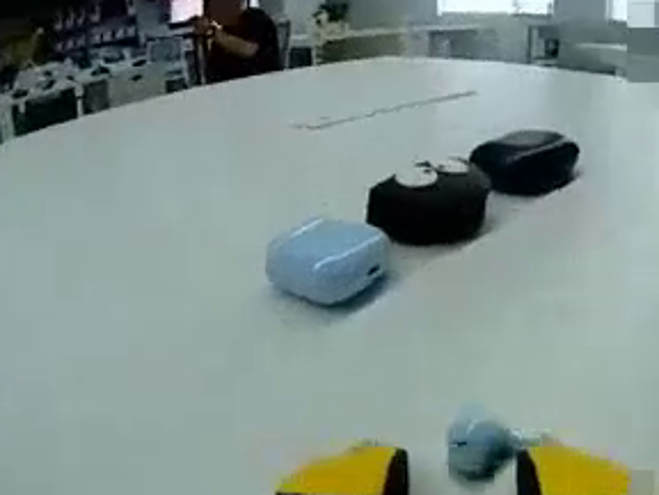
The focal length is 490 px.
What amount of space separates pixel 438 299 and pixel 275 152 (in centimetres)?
27.9

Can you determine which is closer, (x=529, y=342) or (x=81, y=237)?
(x=529, y=342)

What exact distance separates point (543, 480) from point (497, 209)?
0.697 feet

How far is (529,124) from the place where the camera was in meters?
0.458

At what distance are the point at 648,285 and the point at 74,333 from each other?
0.870 feet

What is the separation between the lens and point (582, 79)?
2.512ft

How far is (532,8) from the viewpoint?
13.506 feet

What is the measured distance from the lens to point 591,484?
2.99 inches

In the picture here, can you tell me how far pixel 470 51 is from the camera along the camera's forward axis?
4.568m

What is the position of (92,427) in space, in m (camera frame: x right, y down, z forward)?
(-0.088, 0.062, 0.149)

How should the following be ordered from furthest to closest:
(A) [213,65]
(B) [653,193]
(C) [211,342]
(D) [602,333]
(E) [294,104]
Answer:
(A) [213,65] → (E) [294,104] → (B) [653,193] → (C) [211,342] → (D) [602,333]

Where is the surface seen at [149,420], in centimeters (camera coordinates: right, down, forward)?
(-6.5, 5.8, 15.2)

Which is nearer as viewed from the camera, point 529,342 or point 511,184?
point 529,342

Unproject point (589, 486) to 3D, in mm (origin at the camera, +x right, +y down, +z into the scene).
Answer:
(47, 48, 75)

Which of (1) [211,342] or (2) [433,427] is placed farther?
(1) [211,342]

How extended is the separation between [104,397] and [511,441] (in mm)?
143

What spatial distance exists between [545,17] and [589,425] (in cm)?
489.3

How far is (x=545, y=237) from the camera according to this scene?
237 millimetres

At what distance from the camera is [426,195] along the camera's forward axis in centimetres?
23.5

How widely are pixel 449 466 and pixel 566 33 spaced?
4.698 meters

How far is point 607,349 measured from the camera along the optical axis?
0.151 metres

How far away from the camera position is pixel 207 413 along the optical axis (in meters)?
0.154

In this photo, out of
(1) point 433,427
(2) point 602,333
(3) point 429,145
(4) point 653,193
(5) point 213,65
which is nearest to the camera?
(1) point 433,427
